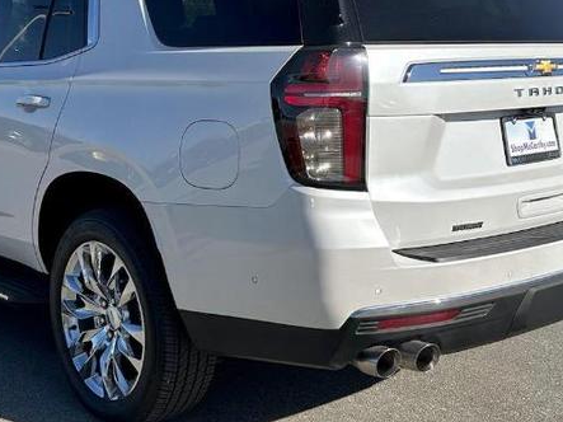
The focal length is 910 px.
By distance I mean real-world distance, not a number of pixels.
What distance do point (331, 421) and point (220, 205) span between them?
1.22 metres

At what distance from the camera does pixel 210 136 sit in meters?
3.03

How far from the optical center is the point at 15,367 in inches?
170

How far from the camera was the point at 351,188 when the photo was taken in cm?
285

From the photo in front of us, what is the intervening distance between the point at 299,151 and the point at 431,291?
0.63 metres

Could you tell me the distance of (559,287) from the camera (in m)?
3.30

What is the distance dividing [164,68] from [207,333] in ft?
3.18

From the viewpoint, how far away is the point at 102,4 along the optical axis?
3.70 metres

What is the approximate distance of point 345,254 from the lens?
2823 millimetres

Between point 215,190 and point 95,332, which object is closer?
point 215,190

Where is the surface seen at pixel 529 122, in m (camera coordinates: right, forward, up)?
(0.88, 3.30, 0.32)

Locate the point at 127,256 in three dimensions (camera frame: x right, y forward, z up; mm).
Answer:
(-576, 3382, -169)

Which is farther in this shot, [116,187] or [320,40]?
[116,187]

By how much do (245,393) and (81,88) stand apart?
1508mm

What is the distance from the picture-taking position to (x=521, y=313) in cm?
319

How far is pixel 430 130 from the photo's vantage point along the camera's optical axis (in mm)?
2966

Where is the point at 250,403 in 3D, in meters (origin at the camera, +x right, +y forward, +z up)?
(-0.13, 3.92, -0.82)

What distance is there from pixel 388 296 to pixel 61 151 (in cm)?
155

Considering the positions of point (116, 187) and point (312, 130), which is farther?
point (116, 187)

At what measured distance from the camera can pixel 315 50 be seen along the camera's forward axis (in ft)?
9.34

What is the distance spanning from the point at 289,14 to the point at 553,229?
4.19 ft
